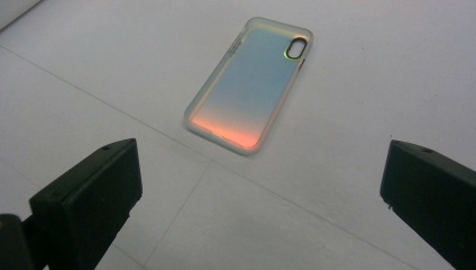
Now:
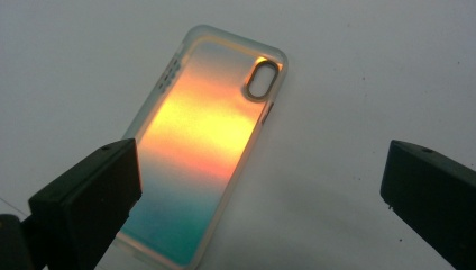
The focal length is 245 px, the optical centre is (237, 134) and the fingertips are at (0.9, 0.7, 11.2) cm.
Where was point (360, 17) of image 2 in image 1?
[360, 14]
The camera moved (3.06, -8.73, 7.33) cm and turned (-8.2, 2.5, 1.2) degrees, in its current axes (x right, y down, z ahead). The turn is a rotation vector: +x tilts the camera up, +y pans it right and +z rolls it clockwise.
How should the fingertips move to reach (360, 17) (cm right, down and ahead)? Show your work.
Same point in image 1: (360, 14)
Lens distortion: small
With the camera's turn undone = (360, 14) rotated by (8.2, -2.5, -1.2) degrees = (354, -33)
Shift in y = -33 − 17 = -50 px
Pixels from centre = -33 − 134 = -167 px
Depth = (focal length × move down − pixels from centre × move ahead) / shift = (245 × (-8.73) − (-167) × 7.33) / (-50) = (-2138.85 − (-1224.11)) / (-50) = -914.74 / (-50) = 18.3 cm
Right of the camera ≈ 9.3 cm
Down from the camera ≈ -8.9 cm
From the fingertips = (right, down, depth) − fingertips = (9.3, -8.9, 18.3) − (0.9, 0.7, 11.2) = (8.4, -9.6, 7.1) cm
Between the fingers? no
